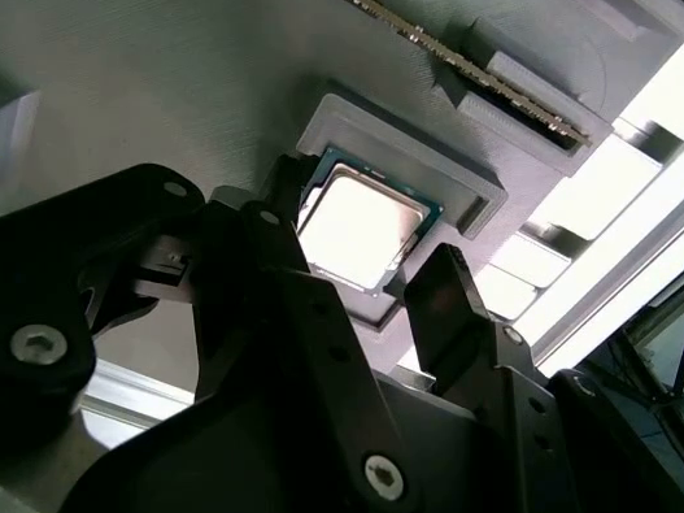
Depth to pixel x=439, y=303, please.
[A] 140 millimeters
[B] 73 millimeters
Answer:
[A]
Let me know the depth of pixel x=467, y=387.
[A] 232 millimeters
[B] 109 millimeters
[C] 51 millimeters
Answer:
[B]
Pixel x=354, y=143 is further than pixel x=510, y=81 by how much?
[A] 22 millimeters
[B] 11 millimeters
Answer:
[A]
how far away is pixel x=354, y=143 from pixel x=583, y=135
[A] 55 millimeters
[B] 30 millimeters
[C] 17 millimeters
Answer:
[A]
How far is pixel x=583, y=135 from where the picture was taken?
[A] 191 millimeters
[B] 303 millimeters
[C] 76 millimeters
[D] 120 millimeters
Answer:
[D]
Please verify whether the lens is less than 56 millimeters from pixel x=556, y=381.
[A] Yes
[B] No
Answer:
[B]
